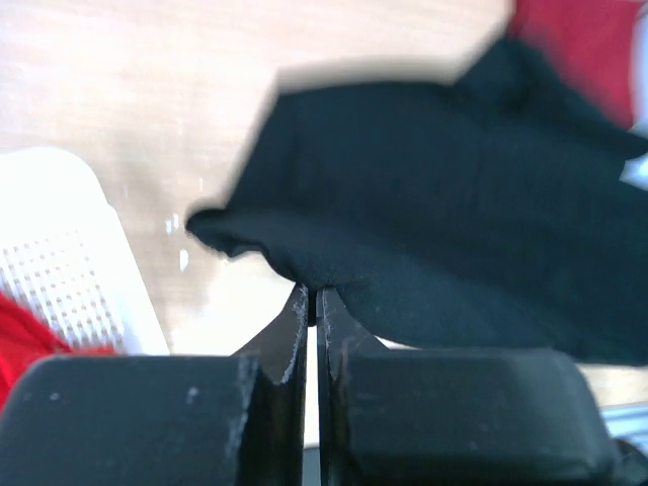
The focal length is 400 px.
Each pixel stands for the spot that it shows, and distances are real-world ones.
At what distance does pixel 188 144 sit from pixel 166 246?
127 millimetres

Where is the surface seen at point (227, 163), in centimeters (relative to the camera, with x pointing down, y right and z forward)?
(-10.1, -12.1, 49.1)

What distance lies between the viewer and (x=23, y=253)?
0.413 metres

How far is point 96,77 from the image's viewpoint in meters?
0.455

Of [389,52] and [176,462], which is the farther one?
[389,52]

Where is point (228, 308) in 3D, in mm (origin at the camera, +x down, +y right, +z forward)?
(75, -115, 475)

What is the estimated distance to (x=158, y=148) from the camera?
0.468 meters

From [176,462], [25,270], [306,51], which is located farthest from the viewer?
[306,51]

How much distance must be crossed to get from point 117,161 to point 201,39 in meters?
0.188

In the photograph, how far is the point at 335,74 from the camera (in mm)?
550

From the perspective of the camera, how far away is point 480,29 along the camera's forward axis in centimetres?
63.7

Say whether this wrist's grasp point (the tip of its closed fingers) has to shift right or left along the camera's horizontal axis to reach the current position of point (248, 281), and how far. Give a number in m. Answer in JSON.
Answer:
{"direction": "left", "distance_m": 0.090}

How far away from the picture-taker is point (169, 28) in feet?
1.596

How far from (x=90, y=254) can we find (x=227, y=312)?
0.533 ft

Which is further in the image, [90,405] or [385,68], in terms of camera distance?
[385,68]

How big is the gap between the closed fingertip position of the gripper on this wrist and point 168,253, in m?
0.359

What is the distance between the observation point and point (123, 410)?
3.1 cm

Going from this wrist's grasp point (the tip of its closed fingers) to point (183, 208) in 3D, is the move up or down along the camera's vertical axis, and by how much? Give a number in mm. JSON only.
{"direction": "up", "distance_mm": 62}

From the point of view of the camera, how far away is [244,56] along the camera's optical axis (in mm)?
512

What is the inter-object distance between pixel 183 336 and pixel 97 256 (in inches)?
5.10

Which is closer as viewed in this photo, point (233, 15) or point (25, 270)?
point (25, 270)

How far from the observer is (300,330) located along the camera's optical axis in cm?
10.1

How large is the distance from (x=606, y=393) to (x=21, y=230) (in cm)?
85.2

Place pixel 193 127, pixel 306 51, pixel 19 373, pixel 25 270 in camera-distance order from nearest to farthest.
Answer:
pixel 19 373
pixel 25 270
pixel 193 127
pixel 306 51

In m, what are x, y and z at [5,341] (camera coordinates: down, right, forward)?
(0.090, -0.299, 0.368)

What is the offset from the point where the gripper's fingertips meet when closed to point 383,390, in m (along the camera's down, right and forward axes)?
(-0.005, 0.008, -0.114)

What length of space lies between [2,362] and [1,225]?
0.146 meters
